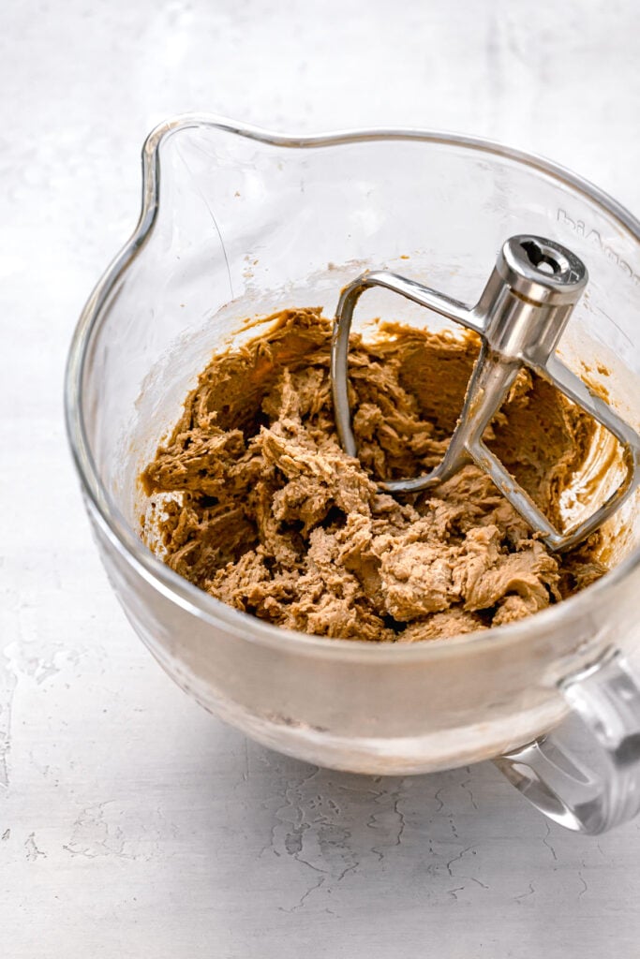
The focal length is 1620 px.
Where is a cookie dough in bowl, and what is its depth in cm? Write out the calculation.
Pixel: (329, 504)
Edges: (153, 462), (598, 534)
Size in the image = sqrt((598 - 153)^2 + (534 - 462)^2) = 451 px
True size: about 18.0 cm
Distance = focal length * true size / size in the image = 1620 * 18.0 / 451 = 64.7 cm
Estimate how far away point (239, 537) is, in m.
0.653
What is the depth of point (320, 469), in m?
0.634
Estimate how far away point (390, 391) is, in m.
0.677
